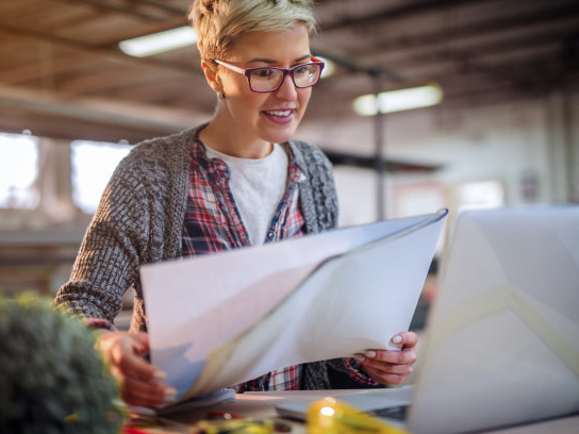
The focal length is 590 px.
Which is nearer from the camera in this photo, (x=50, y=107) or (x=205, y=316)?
(x=205, y=316)

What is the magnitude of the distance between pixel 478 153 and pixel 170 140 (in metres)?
10.3

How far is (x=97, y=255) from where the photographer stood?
35.9 inches

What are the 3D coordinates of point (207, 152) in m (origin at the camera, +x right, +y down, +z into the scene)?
(-0.16, -0.12, 1.14)

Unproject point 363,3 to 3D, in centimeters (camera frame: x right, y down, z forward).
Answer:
(80, -231, 635)

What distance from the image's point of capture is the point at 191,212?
108 centimetres

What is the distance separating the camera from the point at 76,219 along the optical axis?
747 cm

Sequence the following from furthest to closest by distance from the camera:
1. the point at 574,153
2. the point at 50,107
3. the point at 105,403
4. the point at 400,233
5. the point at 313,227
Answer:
the point at 574,153 > the point at 50,107 > the point at 313,227 > the point at 400,233 > the point at 105,403

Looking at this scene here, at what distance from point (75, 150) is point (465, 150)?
6.95 meters

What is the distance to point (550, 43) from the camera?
7.78 metres

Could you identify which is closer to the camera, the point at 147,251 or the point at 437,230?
the point at 437,230

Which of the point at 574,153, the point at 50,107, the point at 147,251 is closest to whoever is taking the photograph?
the point at 147,251

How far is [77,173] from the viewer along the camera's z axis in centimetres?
992

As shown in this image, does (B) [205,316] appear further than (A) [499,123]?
No

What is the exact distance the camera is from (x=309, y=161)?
4.10ft

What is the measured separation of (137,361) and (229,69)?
60 cm

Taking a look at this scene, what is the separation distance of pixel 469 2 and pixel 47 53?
17.6ft

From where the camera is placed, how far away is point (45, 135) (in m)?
2.66

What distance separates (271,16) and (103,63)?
7.87 m

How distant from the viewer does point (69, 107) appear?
2726 mm

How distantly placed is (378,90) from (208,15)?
306 cm

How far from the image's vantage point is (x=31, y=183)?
376 inches

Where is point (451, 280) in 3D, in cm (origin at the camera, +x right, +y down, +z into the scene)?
(15, 6, 55)
